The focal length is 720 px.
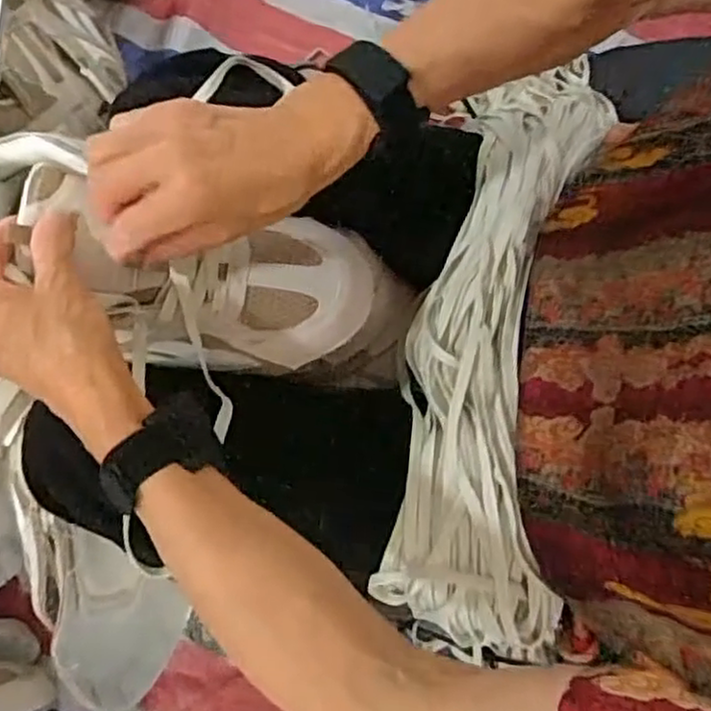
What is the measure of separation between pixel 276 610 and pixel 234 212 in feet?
0.614

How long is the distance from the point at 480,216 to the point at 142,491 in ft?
0.871

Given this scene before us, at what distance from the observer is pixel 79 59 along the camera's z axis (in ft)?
2.458

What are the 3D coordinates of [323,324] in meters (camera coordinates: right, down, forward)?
(-0.020, -0.020, 0.452)

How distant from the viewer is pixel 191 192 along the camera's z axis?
0.333 meters

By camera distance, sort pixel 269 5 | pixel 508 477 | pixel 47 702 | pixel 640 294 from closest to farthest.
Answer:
pixel 640 294 < pixel 508 477 < pixel 47 702 < pixel 269 5

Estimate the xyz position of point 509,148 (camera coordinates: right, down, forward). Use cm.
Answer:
(9.9, -13.3, 45.9)

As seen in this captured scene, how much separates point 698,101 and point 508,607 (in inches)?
11.55

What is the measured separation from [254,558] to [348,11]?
2.543 ft

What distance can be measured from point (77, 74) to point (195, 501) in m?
0.594

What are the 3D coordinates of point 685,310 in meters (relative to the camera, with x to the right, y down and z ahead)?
(0.148, -0.020, 0.322)

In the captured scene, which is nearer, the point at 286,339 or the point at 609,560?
the point at 609,560

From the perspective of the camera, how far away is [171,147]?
13.40 inches

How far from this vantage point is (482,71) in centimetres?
36.4

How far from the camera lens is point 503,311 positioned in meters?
0.450

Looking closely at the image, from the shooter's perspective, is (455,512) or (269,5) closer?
(455,512)

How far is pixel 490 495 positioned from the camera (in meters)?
0.425

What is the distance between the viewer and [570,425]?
39.2cm

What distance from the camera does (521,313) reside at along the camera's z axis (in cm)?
44.5

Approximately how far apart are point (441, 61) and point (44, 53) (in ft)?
1.762

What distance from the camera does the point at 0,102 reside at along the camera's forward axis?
48.9 cm

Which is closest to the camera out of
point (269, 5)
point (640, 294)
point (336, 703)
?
point (336, 703)

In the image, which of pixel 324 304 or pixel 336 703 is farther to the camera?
pixel 324 304
